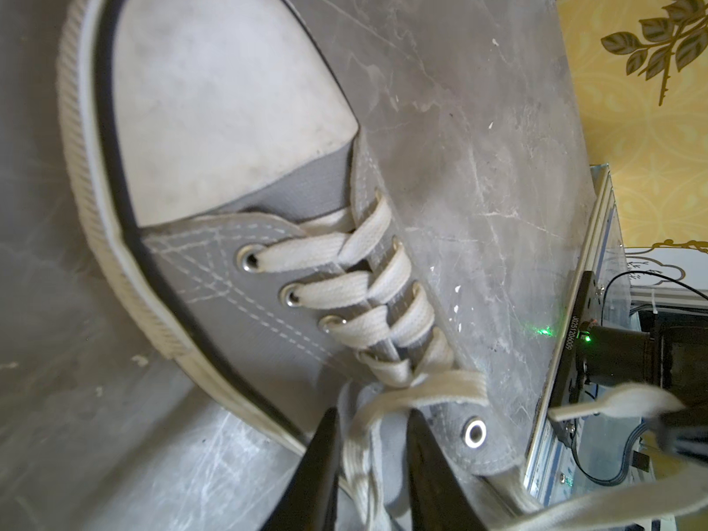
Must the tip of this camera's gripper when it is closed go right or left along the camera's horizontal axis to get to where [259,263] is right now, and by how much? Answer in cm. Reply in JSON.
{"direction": "left", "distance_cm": 3.1}

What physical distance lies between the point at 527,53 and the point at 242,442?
0.368 meters

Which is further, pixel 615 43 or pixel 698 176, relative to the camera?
pixel 698 176

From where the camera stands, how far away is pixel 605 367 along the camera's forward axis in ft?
1.026

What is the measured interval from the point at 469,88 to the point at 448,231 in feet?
0.338

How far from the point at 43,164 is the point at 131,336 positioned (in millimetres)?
49

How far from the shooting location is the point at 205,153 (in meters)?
0.070

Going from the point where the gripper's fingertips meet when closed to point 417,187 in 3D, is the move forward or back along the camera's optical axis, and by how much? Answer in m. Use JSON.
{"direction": "forward", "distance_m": 0.080}

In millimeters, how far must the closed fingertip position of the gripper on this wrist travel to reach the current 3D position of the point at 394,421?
12

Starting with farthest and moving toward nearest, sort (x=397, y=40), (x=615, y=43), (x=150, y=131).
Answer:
(x=615, y=43) > (x=397, y=40) > (x=150, y=131)

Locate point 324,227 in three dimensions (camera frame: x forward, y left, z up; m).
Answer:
(0.089, 0.009, 0.011)

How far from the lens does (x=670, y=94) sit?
37.4 centimetres

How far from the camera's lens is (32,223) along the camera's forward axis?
82 mm

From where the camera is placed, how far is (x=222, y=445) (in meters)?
0.112

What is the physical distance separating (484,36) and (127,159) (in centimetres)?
26.5

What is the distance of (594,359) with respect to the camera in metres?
0.319

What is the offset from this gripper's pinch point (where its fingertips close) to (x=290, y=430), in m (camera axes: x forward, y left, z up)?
(0.004, 0.026, -0.003)

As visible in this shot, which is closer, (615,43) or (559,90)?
(559,90)

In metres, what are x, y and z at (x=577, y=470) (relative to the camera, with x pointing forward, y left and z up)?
(0.358, -0.276, -0.238)

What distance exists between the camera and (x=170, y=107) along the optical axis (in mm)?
66

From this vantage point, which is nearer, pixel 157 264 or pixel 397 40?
pixel 157 264

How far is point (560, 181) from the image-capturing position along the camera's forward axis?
332 mm

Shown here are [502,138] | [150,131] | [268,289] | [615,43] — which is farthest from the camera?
[615,43]

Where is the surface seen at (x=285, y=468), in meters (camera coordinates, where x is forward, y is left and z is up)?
(0.126, 0.028, -0.078)

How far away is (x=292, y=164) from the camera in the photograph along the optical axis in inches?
3.13

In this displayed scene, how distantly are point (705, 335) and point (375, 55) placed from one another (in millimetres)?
367

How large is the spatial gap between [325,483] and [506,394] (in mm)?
235
